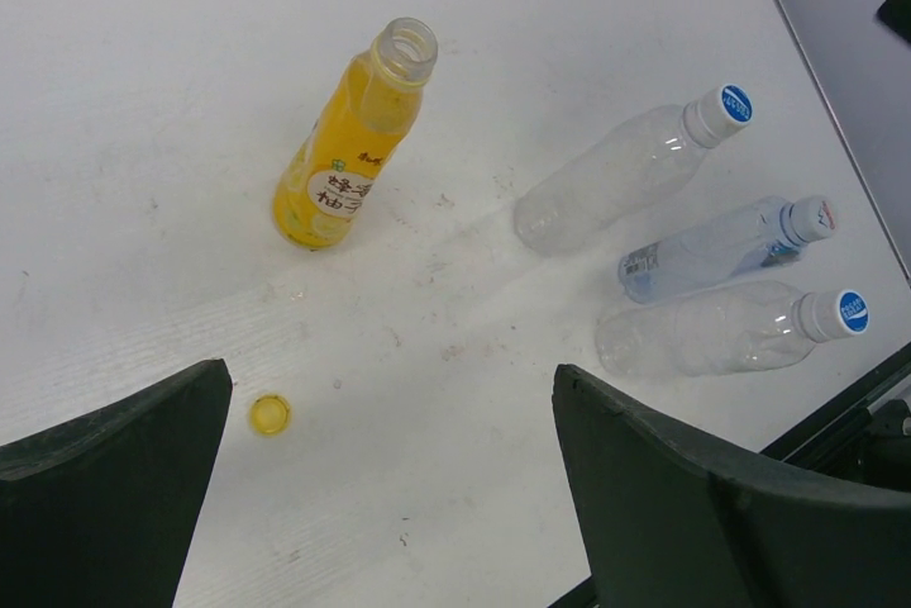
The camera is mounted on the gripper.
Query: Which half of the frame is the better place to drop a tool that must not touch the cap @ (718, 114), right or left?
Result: Left.
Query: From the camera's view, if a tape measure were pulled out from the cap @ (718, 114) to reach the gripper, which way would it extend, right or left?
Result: Left.
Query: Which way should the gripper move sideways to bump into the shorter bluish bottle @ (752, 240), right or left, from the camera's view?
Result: Right.
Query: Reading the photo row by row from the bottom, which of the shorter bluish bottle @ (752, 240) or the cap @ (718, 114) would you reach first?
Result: The shorter bluish bottle.
